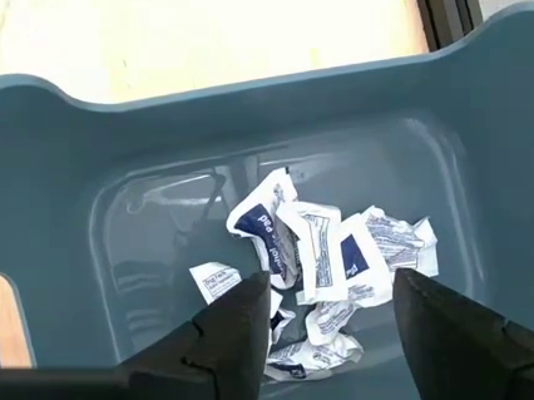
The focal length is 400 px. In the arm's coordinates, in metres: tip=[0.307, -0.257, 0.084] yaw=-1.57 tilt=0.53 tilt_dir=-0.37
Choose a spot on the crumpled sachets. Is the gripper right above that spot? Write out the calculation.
Crumpled sachets: at (320, 257)
Going straight down, the gripper lands at: (282, 280)
Gap right in the picture ≈ 0.016 m
Gap up in the picture ≈ 0.010 m
Picture right, in the arm's axes = (cos(yaw), sin(yaw)) = (cos(-1.57), sin(-1.57)) = (0.001, -1.000)
Picture up, in the arm's axes = (-sin(yaw), cos(yaw)) = (1.000, 0.001)
Move = gap right × picture right + gap up × picture up = 0.016 × (0.001, -1.000) + 0.010 × (1.000, 0.001) = (0.010, -0.016) m
Goal = tip + move = (0.307, -0.257) + (0.010, -0.016) = (0.317, -0.273) m
Length of the move = √(0.010² + (-0.016)²) = 0.019 m
Lined up (within 0.02 m)? 0.019 < 0.02, so yes
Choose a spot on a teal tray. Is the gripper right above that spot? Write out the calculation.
Teal tray: at (492, 174)
Going straight down, the gripper lands at: (282, 280)
Gap right in the picture ≈ 0.093 m
Gap up in the picture ≈ 0.047 m
Picture right, in the arm's axes = (cos(yaw), sin(yaw)) = (cos(-1.57), sin(-1.57)) = (0.001, -1.000)
Picture up, in the arm's axes = (-sin(yaw), cos(yaw)) = (1.000, 0.001)
Move = gap right × picture right + gap up × picture up = 0.093 × (0.001, -1.000) + 0.047 × (1.000, 0.001) = (0.047, -0.093) m
Goal = tip + move = (0.307, -0.257) + (0.047, -0.093) = (0.354, -0.350) m
Length of the move = √(0.047² + (-0.093)²) = 0.104 m
Lined up (within 0.02 m)? 0.104 ≥ 0.02, so no
